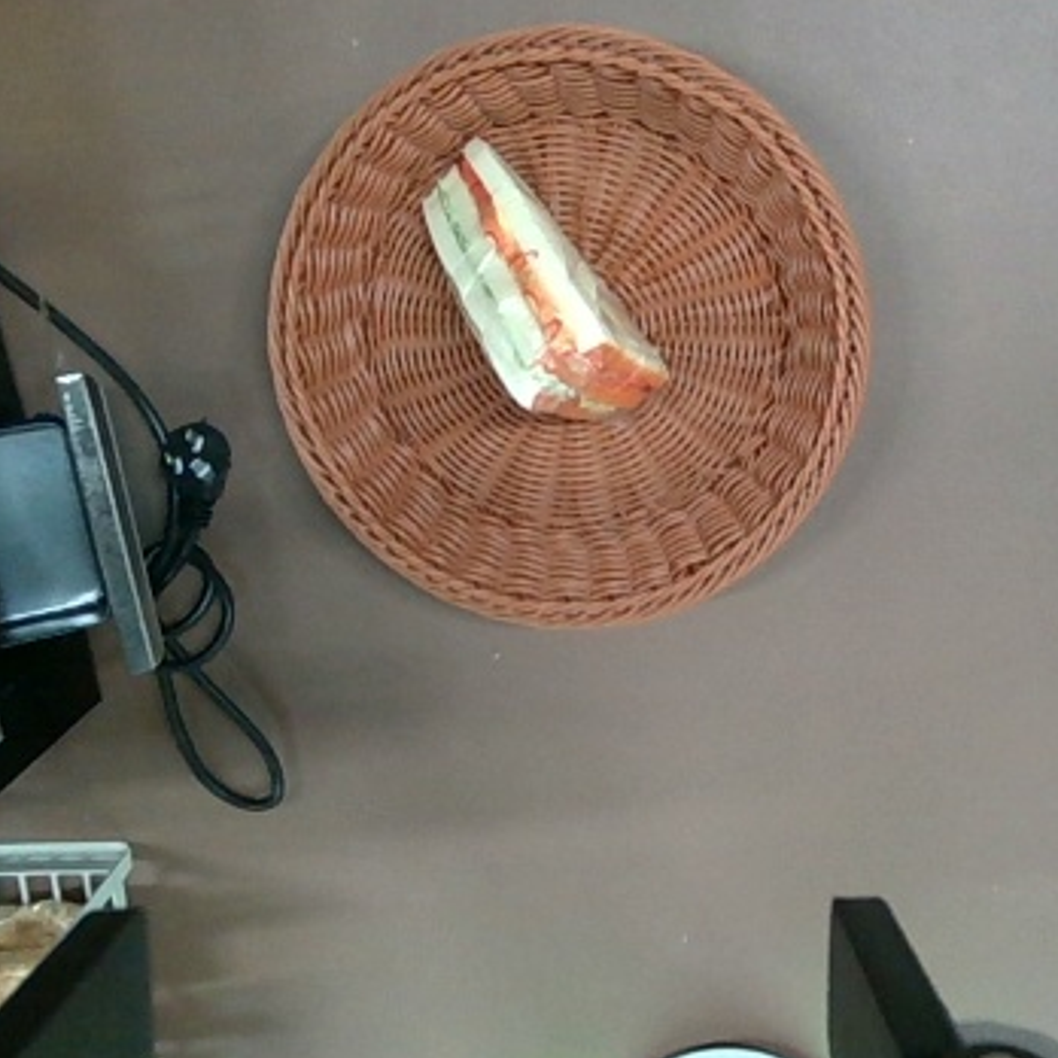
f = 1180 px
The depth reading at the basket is 60 cm.
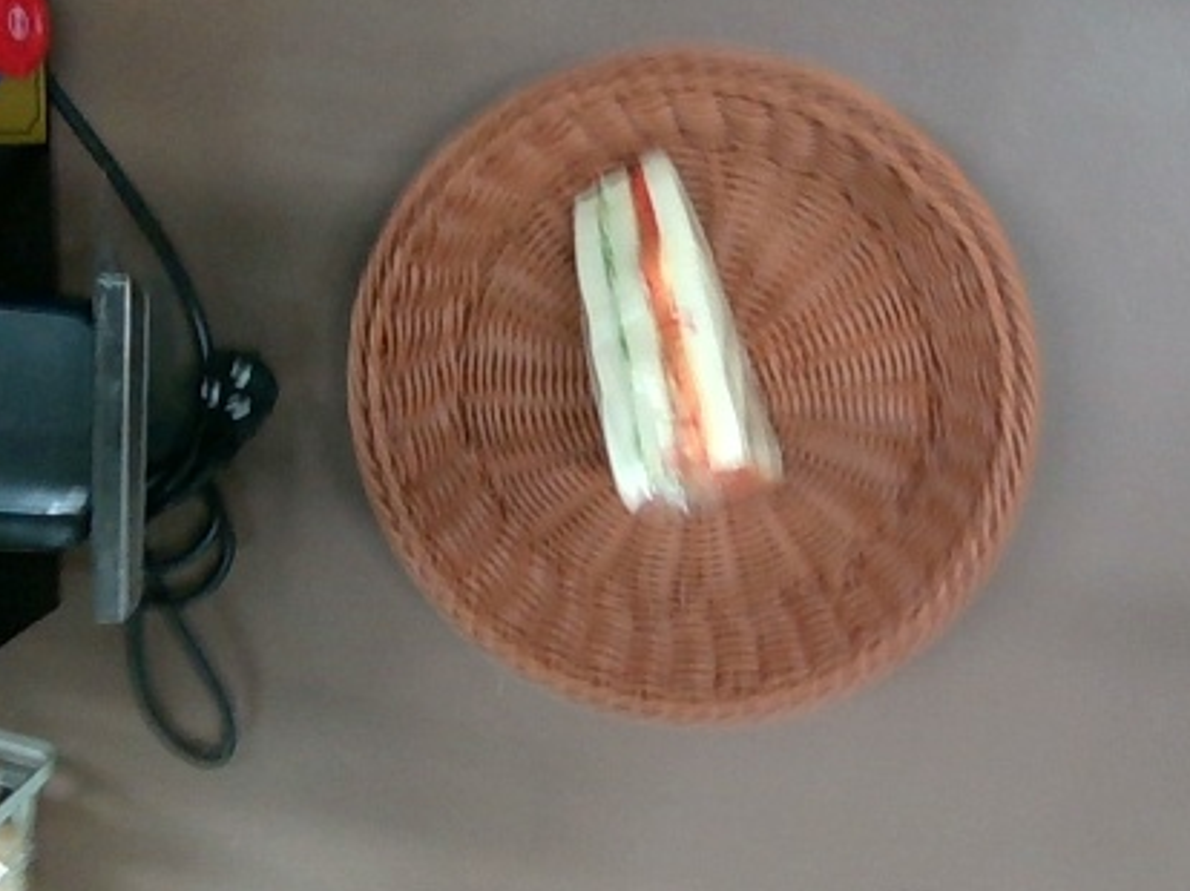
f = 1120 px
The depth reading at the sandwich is 41 cm.
